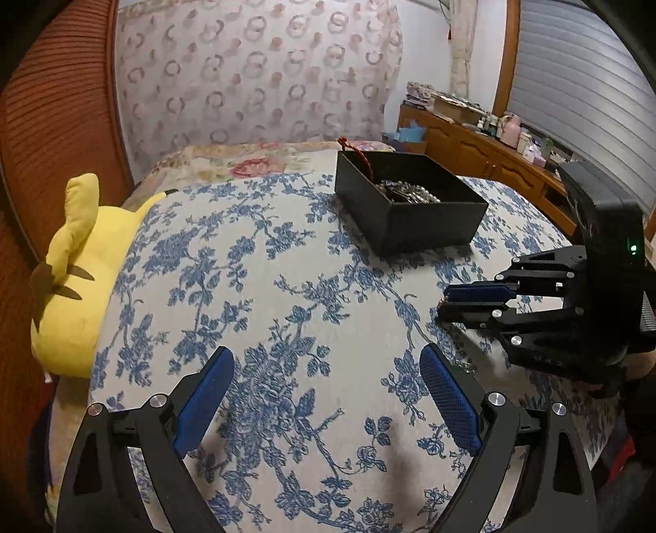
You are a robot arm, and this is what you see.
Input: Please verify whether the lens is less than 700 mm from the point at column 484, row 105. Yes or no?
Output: No.
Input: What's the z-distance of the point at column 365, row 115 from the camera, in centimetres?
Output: 185.6 cm.
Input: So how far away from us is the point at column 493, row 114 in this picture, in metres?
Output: 1.348 m.
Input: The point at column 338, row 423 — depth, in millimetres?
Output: 128 mm.
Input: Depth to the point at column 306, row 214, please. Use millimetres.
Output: 267 mm.
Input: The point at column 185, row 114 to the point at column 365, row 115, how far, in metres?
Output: 1.511 m.
